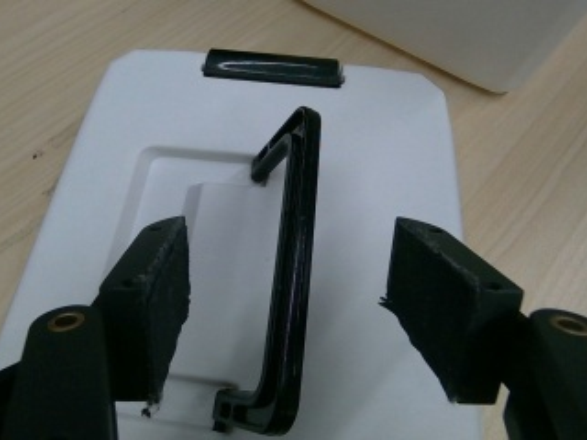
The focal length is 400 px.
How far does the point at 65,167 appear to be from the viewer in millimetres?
171

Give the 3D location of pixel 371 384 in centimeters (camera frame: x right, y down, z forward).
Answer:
(2.8, 5.9, 14.6)

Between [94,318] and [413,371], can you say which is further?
[413,371]

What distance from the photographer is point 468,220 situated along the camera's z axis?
0.673 ft

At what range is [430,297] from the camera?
0.088 meters

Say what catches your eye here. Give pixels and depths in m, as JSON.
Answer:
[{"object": "black latch", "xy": [274, 66], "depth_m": 0.198}, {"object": "black handle", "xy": [288, 275], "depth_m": 0.112}]

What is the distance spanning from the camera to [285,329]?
106mm

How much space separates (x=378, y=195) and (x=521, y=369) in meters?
0.111

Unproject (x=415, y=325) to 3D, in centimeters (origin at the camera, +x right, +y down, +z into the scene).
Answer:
(2.7, 2.4, 9.3)

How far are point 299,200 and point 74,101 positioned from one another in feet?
0.573

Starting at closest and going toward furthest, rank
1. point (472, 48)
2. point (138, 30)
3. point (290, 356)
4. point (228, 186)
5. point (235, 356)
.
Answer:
1. point (290, 356)
2. point (235, 356)
3. point (228, 186)
4. point (472, 48)
5. point (138, 30)

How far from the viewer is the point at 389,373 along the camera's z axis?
0.148 meters

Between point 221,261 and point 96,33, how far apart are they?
18.7 centimetres

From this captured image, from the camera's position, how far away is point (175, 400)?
0.139 meters

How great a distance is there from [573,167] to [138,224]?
222 mm

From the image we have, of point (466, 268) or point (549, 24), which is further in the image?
point (549, 24)

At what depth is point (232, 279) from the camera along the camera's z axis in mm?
157

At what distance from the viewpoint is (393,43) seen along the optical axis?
243mm
